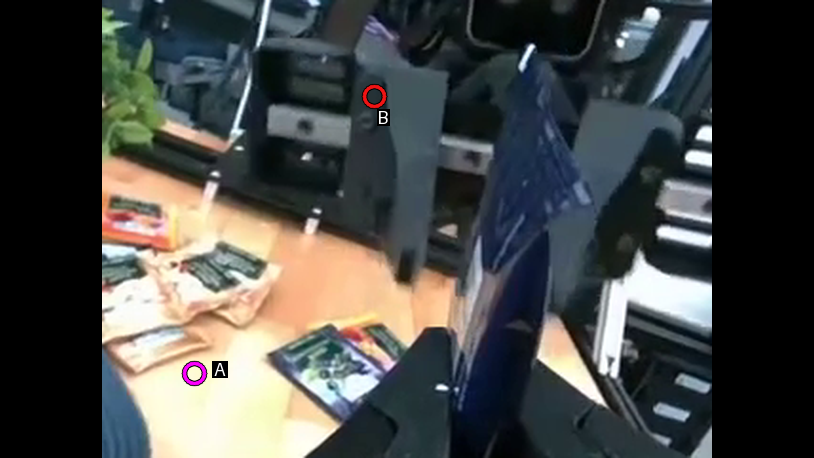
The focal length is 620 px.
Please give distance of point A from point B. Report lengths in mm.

roughly 243 millimeters

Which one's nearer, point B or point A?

point B

